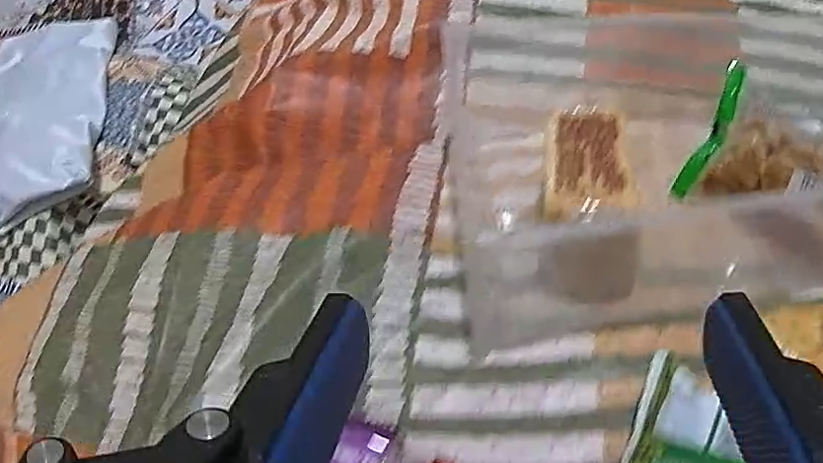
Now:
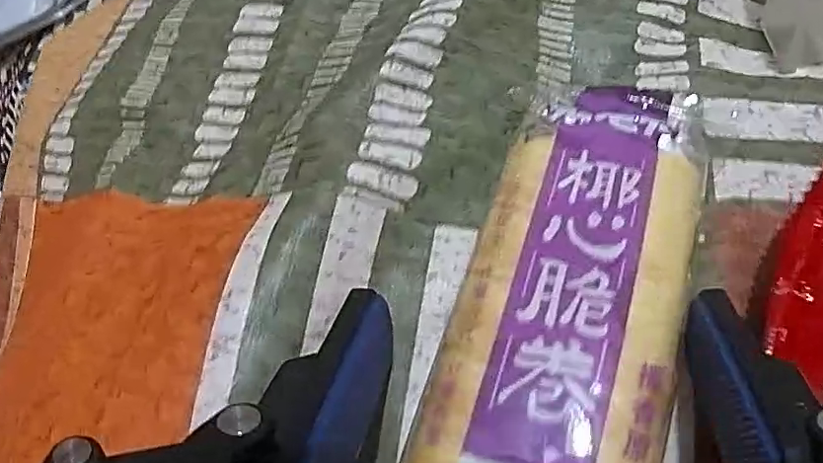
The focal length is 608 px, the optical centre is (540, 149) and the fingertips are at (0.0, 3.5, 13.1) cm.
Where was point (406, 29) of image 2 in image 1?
[221, 348]
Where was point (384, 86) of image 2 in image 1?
[207, 394]
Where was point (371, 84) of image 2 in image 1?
[201, 392]
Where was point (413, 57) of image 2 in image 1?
[224, 372]
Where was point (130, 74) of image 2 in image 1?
[63, 358]
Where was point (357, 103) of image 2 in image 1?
[194, 404]
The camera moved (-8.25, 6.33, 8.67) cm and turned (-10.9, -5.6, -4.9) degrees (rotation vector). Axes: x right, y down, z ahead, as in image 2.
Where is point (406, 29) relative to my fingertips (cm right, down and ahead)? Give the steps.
Same point in image 1: (221, 348)
Lens distortion: too large to triangulate
Depth by eye ≈ 16.3 cm
Right of the camera = (x - centre x) × depth / focal length = (406 - 540) × 16.3 / 608 = -3.6 cm
Down from the camera = (y - centre y) × depth / focal length = (29 - 149) × 16.3 / 608 = -3.2 cm
Offset = (right, down, depth) - fingertips = (-3.6, -3.2, 16.3) - (0.0, 3.5, 13.1) = (-3.6, -6.7, 3.2) cm
Between the fingers? no
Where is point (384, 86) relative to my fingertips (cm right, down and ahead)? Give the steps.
Same point in image 1: (207, 394)
Lens distortion: too large to triangulate
Depth by eye ≈ 14.9 cm
Right of the camera = (x - centre x) × depth / focal length = (384 - 540) × 14.9 / 608 = -3.8 cm
Down from the camera = (y - centre y) × depth / focal length = (86 - 149) × 14.9 / 608 = -1.5 cm
Offset = (right, down, depth) - fingertips = (-3.8, -1.5, 14.9) - (0.0, 3.5, 13.1) = (-3.8, -5.0, 1.8) cm
Between the fingers? no
